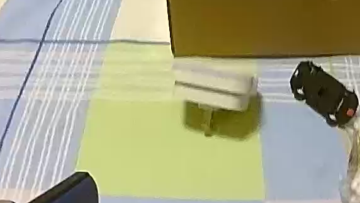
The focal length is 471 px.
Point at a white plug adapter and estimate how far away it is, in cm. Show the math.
Position in the image: (216, 93)
Edge pixels: (175, 88), (247, 109)
Size in the image = sqrt((247 - 175)**2 + (109 - 88)**2) = 75 px
Actual size ~ 5.7 cm
Depth = focal length * actual size / size in the image = 471 * 5.7 / 75 = 35.8 cm
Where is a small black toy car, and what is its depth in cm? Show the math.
Position in the image: (322, 93)
Edge pixels: (293, 72), (354, 118)
Size in the image = sqrt((354 - 293)**2 + (118 - 72)**2) = 76 px
Actual size ~ 6.6 cm
Depth = focal length * actual size / size in the image = 471 * 6.6 / 76 = 40.9 cm
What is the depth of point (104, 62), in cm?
42.7
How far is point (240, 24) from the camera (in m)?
0.413
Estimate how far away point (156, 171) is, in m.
0.347
